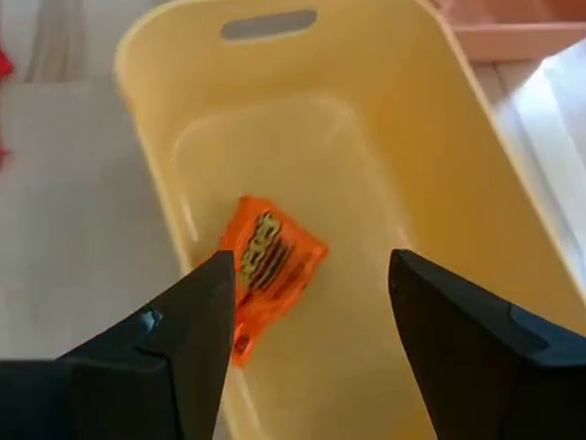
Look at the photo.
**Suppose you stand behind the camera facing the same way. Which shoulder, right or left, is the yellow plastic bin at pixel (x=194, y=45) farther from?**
right

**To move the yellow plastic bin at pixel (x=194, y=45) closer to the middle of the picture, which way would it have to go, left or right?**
right

